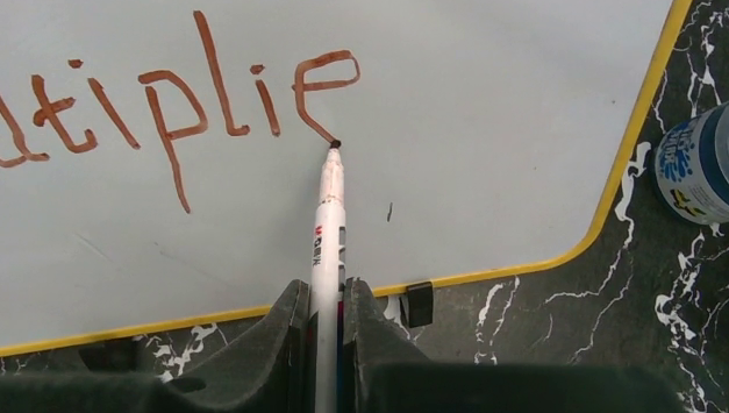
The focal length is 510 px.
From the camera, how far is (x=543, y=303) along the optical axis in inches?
11.34

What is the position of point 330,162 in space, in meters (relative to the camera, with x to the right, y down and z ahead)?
(-0.012, -0.016, 0.181)

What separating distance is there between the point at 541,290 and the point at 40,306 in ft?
0.84

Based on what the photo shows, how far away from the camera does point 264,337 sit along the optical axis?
3.79 inches

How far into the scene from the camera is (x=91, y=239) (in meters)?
0.20

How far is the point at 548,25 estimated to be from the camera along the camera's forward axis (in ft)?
0.56

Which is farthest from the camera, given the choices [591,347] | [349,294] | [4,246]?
[591,347]

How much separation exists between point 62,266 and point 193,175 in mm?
76

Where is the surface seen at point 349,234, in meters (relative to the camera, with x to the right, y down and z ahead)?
(-0.007, 0.012, 0.221)

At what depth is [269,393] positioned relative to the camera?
68mm

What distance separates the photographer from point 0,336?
231 mm

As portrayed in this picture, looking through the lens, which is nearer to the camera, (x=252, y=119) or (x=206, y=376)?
(x=206, y=376)

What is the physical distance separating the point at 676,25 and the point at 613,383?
18.5cm

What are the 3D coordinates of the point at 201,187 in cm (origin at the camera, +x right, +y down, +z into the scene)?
(-6.2, -0.7, 19.1)

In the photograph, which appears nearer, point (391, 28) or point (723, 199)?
point (391, 28)

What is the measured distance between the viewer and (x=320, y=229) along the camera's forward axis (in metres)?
0.16

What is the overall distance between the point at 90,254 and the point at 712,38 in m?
0.38

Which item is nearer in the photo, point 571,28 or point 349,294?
point 349,294

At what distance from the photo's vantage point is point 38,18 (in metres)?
0.14

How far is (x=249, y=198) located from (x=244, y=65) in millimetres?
56

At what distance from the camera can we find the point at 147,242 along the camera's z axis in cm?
20.5

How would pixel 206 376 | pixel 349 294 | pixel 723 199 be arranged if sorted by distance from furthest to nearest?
pixel 723 199 > pixel 349 294 > pixel 206 376

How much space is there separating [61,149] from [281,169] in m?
0.07
